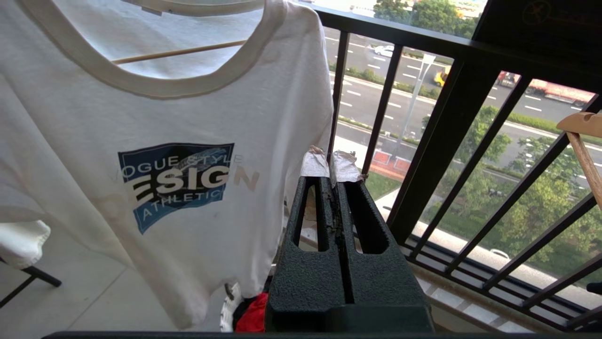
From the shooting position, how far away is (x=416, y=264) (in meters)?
0.814

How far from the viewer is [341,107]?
772 millimetres

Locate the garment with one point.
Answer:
(155, 141)
